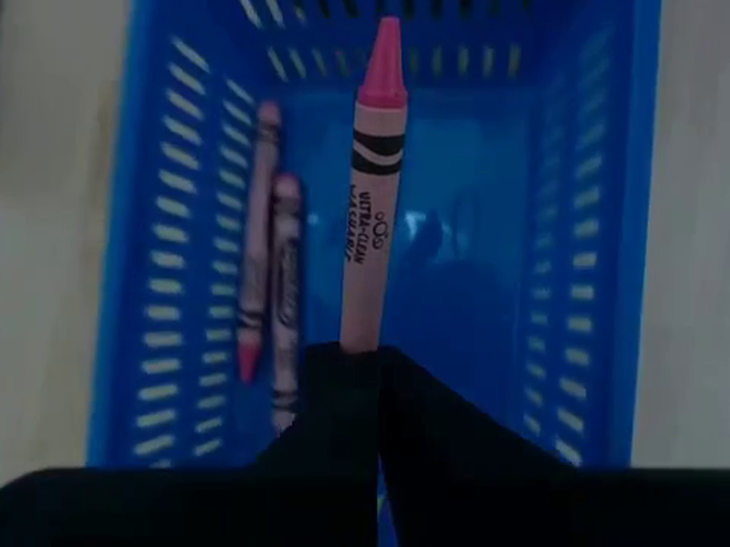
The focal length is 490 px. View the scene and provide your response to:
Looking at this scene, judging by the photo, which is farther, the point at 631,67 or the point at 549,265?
the point at 549,265

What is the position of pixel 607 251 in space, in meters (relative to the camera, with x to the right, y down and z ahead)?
(0.047, -0.004, 0.099)

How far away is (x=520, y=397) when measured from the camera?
0.475 feet

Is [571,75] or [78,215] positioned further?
[78,215]

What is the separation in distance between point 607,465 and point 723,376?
0.235 feet

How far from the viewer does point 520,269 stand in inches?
5.89

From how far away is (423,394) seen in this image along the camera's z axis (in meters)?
0.079

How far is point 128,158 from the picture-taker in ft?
0.363

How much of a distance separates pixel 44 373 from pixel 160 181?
0.109 metres

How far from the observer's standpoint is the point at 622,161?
96 mm

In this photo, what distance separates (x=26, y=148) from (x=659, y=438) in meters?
0.237

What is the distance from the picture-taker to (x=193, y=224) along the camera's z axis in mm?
134

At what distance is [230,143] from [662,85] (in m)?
0.127

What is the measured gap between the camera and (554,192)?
0.134 metres

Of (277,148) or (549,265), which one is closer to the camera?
(549,265)

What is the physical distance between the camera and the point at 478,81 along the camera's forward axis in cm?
15.0

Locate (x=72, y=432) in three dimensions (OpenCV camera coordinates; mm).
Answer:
(-108, 59, 175)

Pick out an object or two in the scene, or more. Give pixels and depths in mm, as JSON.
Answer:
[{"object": "pink crayon", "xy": [370, 183], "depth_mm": 83}, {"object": "blue tray", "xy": [603, 228], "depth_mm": 103}]
